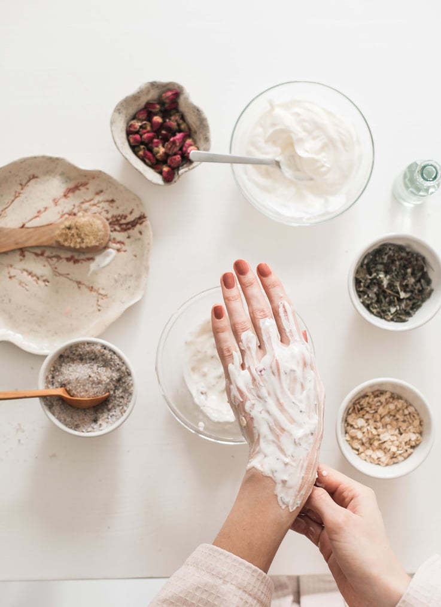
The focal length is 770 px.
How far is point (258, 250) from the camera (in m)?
0.736
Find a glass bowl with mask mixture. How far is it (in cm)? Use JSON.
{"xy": [197, 371], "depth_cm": 71.8}
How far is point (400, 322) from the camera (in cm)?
70.7
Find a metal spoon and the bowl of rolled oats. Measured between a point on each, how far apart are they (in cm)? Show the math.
Metal spoon: pixel (249, 161), depth: about 69.9 cm
Bowl of rolled oats: pixel (385, 427), depth: about 70.5 cm
Offset in the image plane: about 27.4 cm
Depth offset = 70.5 - 69.9 = 0.6 cm
Straight-line distance = sqrt(offset in the image plane^2 + depth offset^2) = sqrt(27.4^2 + 0.6^2) = 27.4 cm
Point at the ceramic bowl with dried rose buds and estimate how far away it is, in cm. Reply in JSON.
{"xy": [159, 131], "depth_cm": 71.8}
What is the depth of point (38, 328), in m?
0.723
